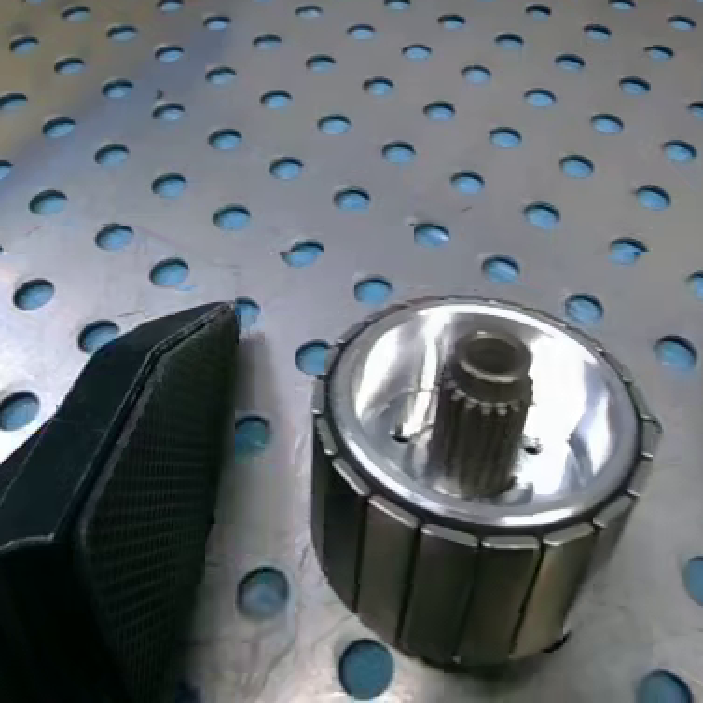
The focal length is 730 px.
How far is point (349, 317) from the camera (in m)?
0.11
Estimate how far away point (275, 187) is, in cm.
13.1
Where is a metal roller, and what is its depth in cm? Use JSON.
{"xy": [485, 441], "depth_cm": 7.1}
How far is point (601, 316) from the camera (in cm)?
11.4
